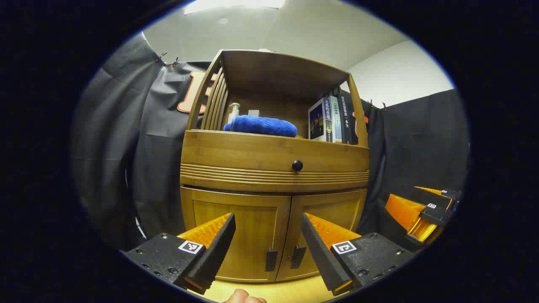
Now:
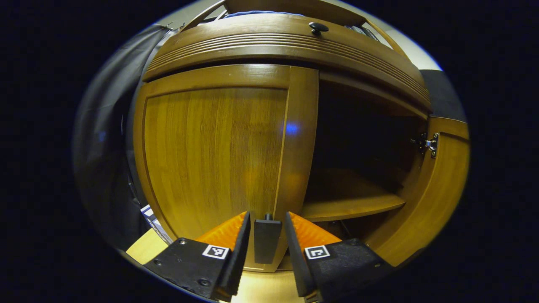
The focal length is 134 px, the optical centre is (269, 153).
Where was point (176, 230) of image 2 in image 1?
hidden
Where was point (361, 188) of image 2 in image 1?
hidden
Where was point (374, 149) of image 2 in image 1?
hidden
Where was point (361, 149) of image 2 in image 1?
hidden
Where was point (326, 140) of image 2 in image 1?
hidden
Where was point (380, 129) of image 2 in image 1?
hidden
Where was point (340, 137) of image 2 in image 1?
hidden
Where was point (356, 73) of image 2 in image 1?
[312, 193]
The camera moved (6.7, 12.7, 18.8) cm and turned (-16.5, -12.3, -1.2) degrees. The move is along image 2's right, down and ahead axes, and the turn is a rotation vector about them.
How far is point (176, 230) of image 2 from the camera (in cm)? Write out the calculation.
In image 1: hidden, so can't triangulate
Estimated depth ≈ 19.2 cm
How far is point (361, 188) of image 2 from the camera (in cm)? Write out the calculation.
In image 1: hidden, so can't triangulate
Estimated depth ≈ 25.3 cm
